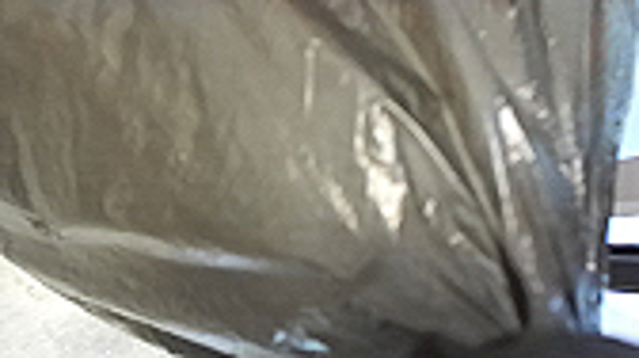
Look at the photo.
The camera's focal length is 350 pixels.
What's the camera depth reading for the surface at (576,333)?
11.5cm
